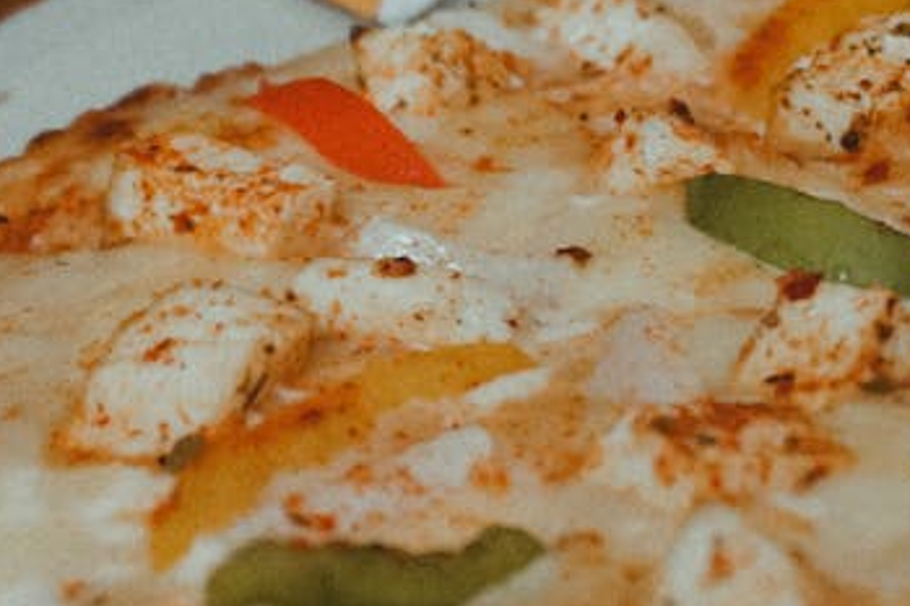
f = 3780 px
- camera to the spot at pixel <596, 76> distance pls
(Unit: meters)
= 0.454
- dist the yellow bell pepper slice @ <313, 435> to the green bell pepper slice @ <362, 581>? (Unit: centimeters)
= 2.9
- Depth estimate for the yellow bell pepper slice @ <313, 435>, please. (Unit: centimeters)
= 37.4
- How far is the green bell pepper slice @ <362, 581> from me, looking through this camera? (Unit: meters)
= 0.348
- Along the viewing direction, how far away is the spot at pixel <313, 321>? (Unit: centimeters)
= 39.0
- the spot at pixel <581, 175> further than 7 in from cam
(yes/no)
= Yes
